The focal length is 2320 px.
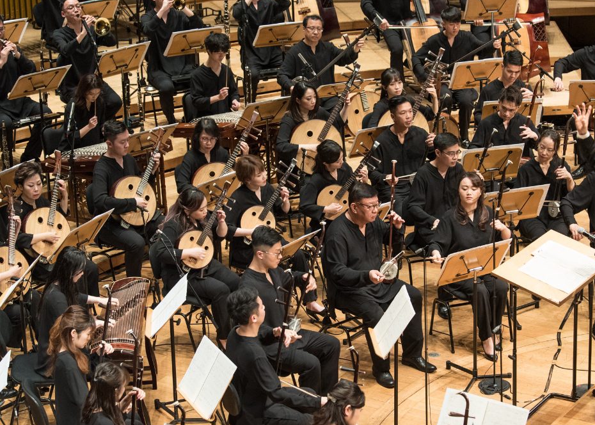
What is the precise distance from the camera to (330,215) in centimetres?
1634

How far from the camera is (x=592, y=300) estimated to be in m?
14.9

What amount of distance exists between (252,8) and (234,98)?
91.5 inches

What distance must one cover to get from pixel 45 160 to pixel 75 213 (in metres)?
0.49

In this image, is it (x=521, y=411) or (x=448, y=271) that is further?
(x=448, y=271)

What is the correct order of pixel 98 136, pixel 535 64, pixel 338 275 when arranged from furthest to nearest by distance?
1. pixel 535 64
2. pixel 98 136
3. pixel 338 275

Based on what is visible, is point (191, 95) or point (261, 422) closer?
point (261, 422)

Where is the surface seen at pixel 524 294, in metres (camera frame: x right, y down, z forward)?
(1.72, 0.62, 17.55)

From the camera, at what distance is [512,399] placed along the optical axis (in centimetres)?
1401

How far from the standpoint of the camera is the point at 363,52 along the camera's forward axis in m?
25.3

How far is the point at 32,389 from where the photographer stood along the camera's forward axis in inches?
495

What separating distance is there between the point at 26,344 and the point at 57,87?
3.63 meters

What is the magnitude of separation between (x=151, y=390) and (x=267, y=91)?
301 inches

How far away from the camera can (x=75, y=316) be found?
12.0m

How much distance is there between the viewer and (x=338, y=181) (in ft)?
55.8

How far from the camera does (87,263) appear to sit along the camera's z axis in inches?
583

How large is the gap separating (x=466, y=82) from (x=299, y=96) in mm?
2004

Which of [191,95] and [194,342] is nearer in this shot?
[194,342]

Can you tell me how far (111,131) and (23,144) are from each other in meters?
4.25

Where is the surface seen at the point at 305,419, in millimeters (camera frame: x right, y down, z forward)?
(42, 1099, 12325)

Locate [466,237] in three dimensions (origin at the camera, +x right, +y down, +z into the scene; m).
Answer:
(1.15, 0.17, 15.73)

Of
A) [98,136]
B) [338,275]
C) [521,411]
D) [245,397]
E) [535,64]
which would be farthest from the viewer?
[535,64]

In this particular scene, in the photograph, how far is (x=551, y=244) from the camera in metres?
13.1
